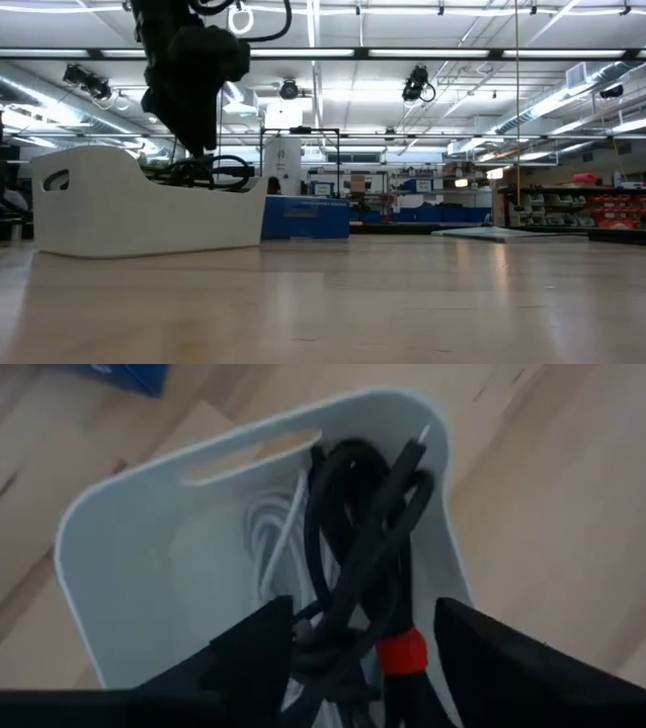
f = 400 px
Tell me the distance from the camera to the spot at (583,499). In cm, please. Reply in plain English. The camera sees the spot at (583,499) at a depth of 23.5 centimeters.
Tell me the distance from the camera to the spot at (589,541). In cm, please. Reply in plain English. The camera sees the spot at (589,541) at a depth of 23.6 centimeters.
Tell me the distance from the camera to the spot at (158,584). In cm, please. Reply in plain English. The camera sees the spot at (158,584) at a depth of 20.9 centimeters.
